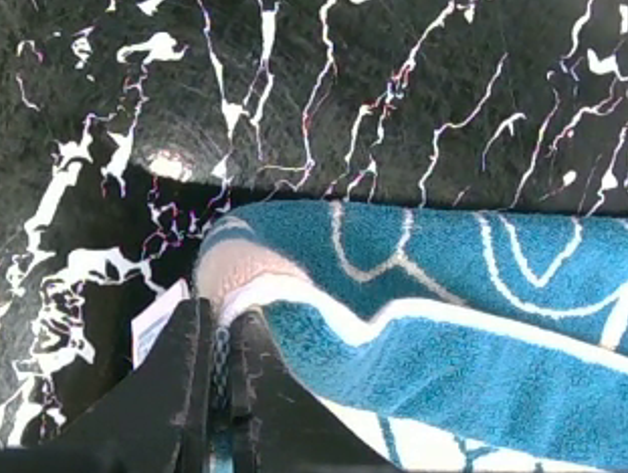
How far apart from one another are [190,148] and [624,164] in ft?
0.627

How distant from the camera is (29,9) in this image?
244mm

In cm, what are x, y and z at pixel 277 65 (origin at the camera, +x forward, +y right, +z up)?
(28.0, -1.3, 6.1)

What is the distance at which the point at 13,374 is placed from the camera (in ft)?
0.877

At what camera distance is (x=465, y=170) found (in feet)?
1.050

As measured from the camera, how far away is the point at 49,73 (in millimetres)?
251

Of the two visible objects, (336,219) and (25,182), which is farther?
(336,219)

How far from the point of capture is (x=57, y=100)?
25.3 centimetres

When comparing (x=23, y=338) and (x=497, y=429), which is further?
(x=497, y=429)

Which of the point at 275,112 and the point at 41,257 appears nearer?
the point at 41,257

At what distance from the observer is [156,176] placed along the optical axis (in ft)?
0.892

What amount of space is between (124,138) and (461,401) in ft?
0.544

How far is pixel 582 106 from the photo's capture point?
335mm

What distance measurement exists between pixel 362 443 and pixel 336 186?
219 mm

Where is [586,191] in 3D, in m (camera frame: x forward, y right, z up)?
(0.345, 0.114, 0.019)

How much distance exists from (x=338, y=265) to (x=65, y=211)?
0.325 ft

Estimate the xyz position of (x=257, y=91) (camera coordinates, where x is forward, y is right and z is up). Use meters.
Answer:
(0.279, -0.021, 0.051)

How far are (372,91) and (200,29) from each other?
0.228 feet

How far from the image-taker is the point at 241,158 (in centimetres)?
28.3

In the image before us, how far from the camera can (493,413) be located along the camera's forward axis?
1.070 ft

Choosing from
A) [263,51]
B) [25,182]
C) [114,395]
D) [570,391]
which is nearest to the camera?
[114,395]

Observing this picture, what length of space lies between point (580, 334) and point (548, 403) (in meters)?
0.032

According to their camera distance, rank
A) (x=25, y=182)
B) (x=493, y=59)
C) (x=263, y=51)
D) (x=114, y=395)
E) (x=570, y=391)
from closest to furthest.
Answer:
1. (x=114, y=395)
2. (x=25, y=182)
3. (x=263, y=51)
4. (x=493, y=59)
5. (x=570, y=391)
